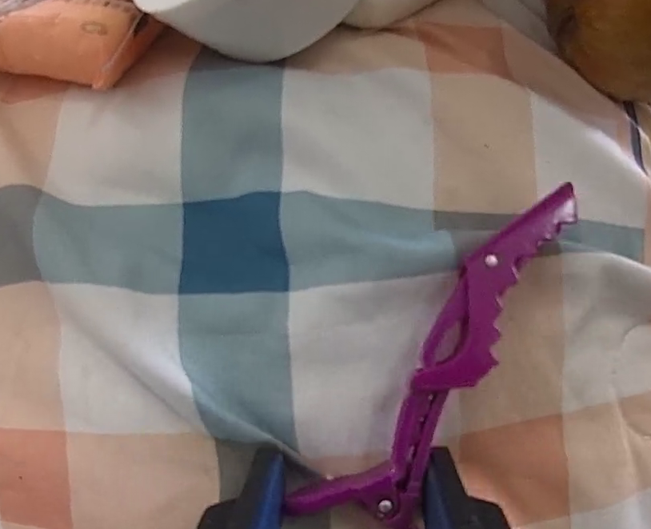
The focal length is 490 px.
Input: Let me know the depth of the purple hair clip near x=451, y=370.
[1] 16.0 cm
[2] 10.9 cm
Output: 2
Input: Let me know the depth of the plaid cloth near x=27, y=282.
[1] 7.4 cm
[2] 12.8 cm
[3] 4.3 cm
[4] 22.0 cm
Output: 2
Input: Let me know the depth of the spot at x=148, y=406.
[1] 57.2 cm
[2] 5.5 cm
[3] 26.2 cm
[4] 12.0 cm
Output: 4
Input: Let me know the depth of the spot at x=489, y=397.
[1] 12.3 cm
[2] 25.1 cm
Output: 1
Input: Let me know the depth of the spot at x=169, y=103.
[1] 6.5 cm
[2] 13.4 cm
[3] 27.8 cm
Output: 2
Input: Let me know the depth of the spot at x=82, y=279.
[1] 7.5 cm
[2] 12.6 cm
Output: 2
